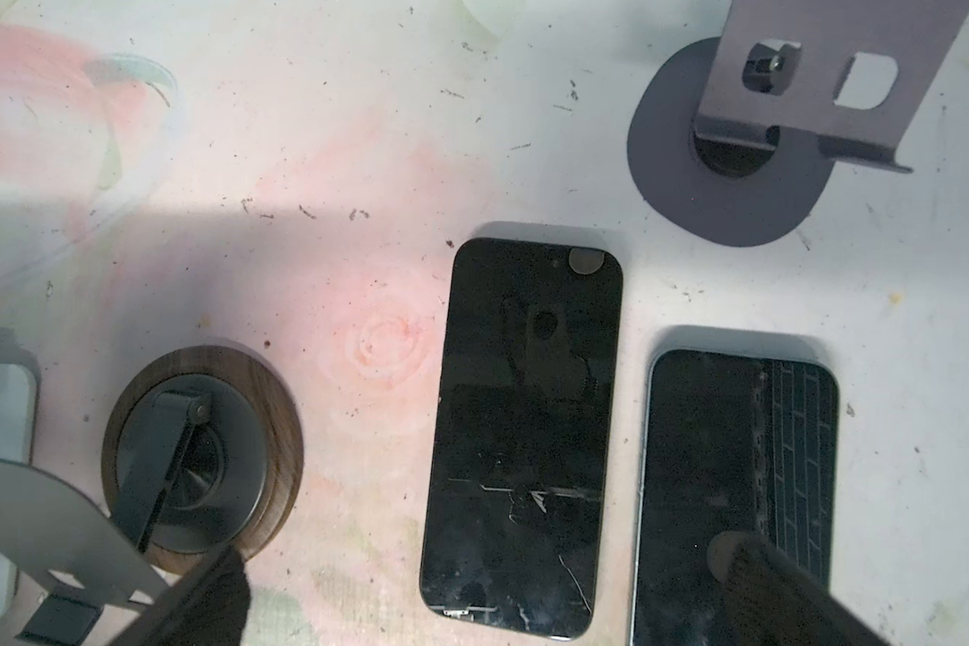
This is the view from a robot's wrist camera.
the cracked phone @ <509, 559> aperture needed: 7.2 centimeters.
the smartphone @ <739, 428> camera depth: 19.8 centimeters.
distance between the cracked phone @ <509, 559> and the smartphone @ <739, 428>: 10.6 centimeters.
